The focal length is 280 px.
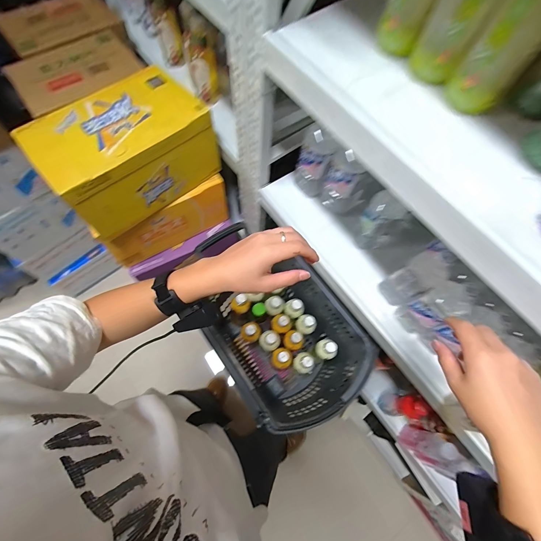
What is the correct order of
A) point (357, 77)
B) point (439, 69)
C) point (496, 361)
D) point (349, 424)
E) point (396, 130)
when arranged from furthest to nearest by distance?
point (349, 424) → point (396, 130) → point (357, 77) → point (439, 69) → point (496, 361)

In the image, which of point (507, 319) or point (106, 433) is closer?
point (106, 433)

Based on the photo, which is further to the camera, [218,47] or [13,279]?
[13,279]

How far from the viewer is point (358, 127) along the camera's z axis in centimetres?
63.7

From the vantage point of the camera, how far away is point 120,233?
788 millimetres

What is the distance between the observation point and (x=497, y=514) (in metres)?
0.25

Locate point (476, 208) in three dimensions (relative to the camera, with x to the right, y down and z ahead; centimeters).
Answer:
(45.9, -13.8, 62.1)

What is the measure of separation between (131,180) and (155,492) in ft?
2.09

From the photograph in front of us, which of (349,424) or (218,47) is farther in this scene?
(349,424)

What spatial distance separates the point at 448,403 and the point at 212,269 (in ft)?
1.82

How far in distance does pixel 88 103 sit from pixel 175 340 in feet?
6.59

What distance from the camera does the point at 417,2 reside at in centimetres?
35.1

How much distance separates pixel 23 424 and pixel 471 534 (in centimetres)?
42.7

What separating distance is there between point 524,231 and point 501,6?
408mm

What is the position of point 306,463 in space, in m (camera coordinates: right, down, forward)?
(0.155, 0.839, 1.201)

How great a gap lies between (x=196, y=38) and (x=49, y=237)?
0.99m

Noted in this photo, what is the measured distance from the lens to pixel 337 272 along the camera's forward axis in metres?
0.78

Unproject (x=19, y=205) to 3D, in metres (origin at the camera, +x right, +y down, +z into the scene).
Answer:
(-0.903, -0.234, 0.993)

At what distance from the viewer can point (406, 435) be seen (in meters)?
0.89

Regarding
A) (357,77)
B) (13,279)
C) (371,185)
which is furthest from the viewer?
(13,279)

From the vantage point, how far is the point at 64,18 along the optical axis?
79.9 centimetres

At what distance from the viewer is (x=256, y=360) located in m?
1.05

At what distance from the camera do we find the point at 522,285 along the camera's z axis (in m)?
0.56
